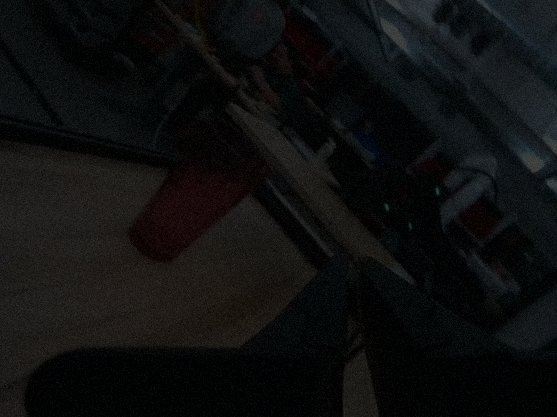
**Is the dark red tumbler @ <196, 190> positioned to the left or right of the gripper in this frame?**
Should be left.

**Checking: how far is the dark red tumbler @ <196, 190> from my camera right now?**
Roughly 39.2 cm.

